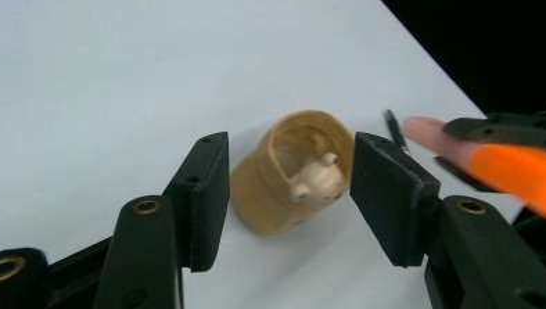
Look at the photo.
Tell me how far into the scene the spot at column 147, row 178 sits, measured from the camera. 234 mm.
Which has the lower depth value, the spot at column 97, row 212 or the spot at column 453, row 129? The spot at column 453, row 129.
Would the spot at column 94, row 64 be farther from the viewpoint than the spot at column 277, row 94? No.
Would you say the spot at column 115, row 20 or the spot at column 196, row 234 is farther from the camera? The spot at column 115, row 20.
Tell me the distance between the spot at column 277, row 94 and the spot at column 196, row 234. 270 mm.
